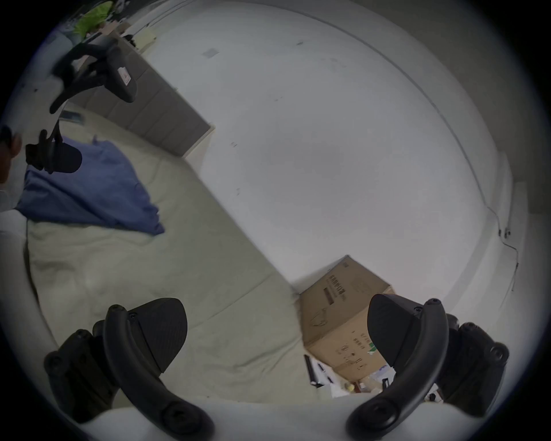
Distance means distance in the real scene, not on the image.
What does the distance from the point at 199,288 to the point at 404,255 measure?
152.1cm

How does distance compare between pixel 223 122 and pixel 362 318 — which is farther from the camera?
pixel 223 122

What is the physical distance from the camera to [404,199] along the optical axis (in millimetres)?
1109

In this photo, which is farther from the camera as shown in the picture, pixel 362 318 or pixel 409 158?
pixel 409 158

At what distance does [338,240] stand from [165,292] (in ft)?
3.73

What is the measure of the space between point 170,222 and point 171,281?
237mm

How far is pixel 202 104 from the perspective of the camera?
4.011ft

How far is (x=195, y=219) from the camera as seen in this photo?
67.1 cm

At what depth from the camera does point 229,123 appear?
1208mm

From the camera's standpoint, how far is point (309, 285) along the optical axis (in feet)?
3.93

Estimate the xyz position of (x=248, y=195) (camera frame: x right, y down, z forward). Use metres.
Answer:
(-0.205, -0.188, 1.214)

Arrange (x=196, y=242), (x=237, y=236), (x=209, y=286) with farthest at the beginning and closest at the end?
(x=237, y=236) → (x=196, y=242) → (x=209, y=286)

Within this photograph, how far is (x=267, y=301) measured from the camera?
69.4 centimetres

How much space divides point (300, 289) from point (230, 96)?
1802mm

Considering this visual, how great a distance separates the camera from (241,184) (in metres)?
1.22

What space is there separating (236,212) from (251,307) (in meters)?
0.80

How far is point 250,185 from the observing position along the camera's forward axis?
121.1 cm

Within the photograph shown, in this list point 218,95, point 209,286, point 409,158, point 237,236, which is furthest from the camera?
point 218,95

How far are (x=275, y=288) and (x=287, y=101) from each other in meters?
1.45

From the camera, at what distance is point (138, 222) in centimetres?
34.0

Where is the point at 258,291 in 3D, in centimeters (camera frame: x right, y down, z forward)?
(-7.5, 32.4, 70.3)

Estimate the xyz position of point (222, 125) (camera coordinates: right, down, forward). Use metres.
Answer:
(-0.452, -0.819, 1.214)

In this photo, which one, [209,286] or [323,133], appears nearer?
[209,286]
